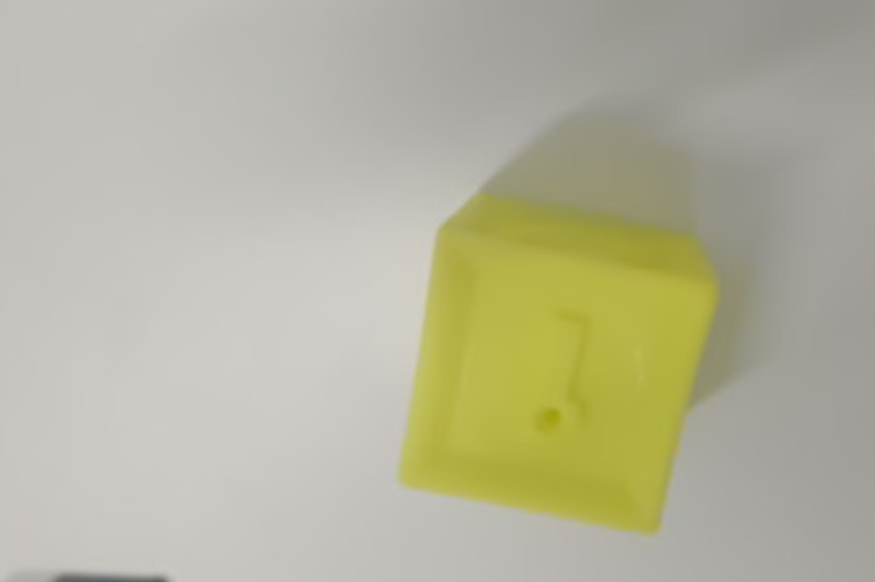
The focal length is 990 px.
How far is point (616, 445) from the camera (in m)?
0.197
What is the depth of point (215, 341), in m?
0.246
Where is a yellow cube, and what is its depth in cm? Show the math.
Pixel: (567, 319)
Edges: (426, 335), (690, 387)
Size in pixels = √((690 - 426)² + (387 - 335)²) = 269 px
True size ≈ 5.2 cm
Depth = focal length · true size / size in pixels = 990 · 5.2 / 269 = 19.1 cm
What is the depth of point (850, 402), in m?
0.247
